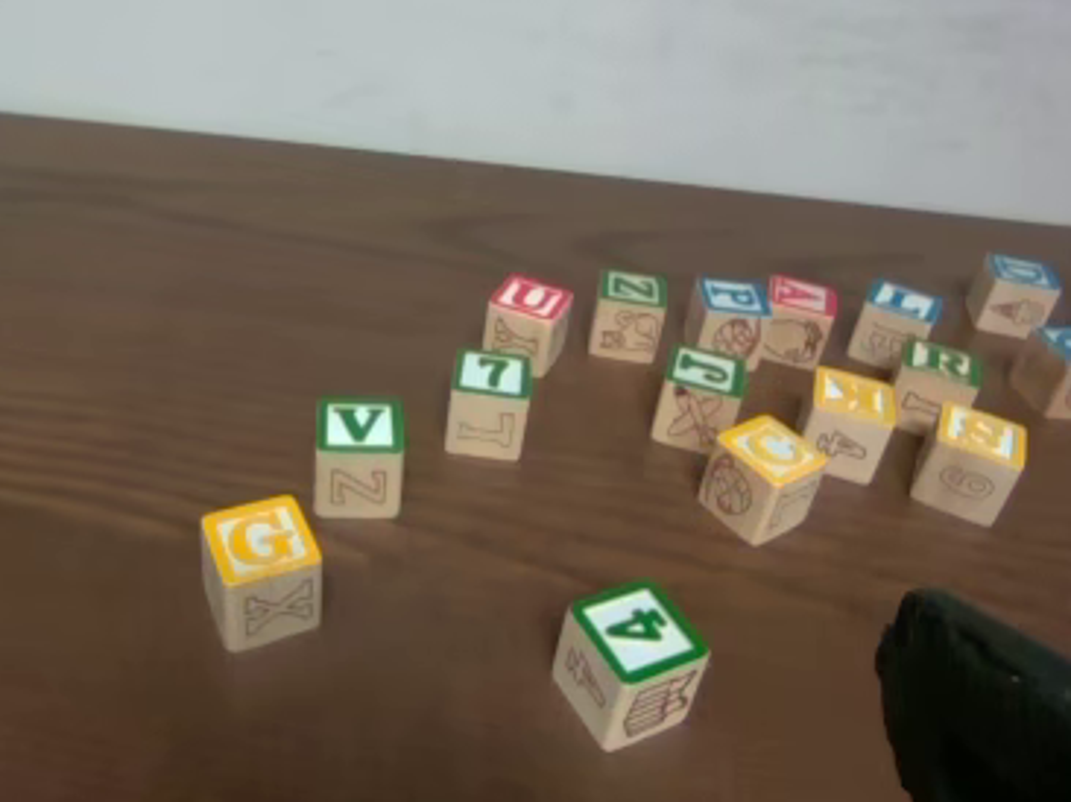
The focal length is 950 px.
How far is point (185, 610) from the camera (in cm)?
30.2
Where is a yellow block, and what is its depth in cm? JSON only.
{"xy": [264, 542], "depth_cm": 28.7}
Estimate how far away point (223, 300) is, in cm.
45.7
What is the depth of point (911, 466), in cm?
38.7
